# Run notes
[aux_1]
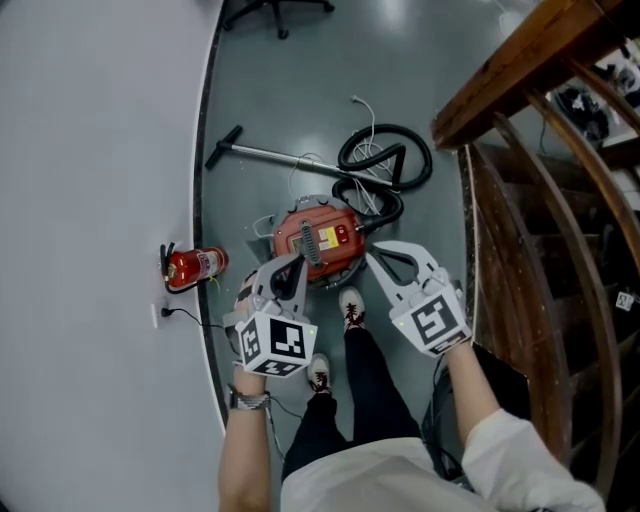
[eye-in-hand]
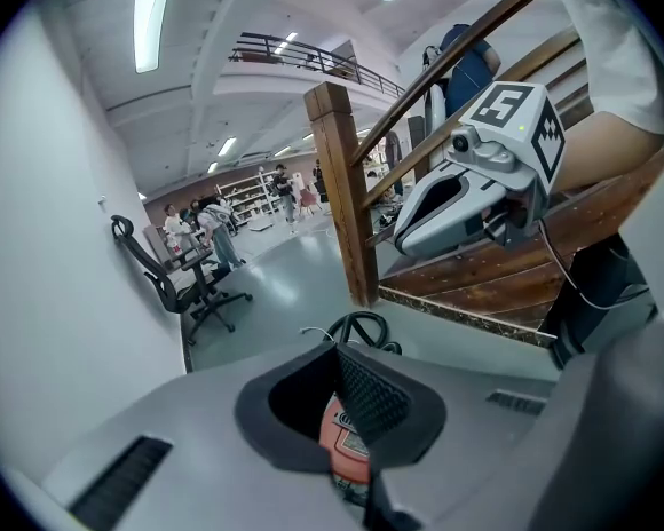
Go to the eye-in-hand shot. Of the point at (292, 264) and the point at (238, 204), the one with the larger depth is the point at (238, 204).
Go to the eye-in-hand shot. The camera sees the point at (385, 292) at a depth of one hundred seventeen centimetres.
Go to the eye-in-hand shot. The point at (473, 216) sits ten centimetres from the camera.
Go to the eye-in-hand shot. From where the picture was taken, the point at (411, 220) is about fifteen centimetres away.
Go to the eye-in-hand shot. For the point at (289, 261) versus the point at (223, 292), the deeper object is the point at (289, 261).
